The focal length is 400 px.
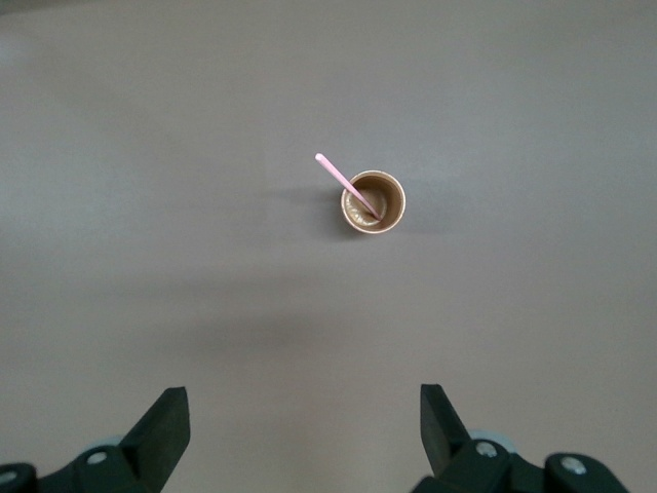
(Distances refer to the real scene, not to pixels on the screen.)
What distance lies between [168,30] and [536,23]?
1.842 ft

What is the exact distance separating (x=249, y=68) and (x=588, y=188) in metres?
0.558

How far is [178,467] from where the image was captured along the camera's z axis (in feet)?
2.209

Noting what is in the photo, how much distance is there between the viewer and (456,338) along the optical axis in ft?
2.098

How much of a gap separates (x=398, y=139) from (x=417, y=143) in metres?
0.029

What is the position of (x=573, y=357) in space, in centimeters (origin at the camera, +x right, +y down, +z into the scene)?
(39.2, 17.8, 63.7)

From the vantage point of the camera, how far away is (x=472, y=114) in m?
0.608

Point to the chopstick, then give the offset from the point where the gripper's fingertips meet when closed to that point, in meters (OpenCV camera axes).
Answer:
[347,185], offset (0.031, -0.136, 0.320)

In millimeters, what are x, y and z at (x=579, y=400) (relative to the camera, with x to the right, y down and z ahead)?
(406, 248, 643)

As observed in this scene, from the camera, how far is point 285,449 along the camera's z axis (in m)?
0.664

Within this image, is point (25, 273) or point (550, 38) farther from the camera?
point (25, 273)

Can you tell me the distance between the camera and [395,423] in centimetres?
65.5

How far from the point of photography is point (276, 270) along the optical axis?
63.8cm

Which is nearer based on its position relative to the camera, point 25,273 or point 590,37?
point 590,37

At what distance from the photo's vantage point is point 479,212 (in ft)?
2.036

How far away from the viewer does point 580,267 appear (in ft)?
2.046

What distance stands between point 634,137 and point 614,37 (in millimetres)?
152

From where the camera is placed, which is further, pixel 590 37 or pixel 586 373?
pixel 586 373
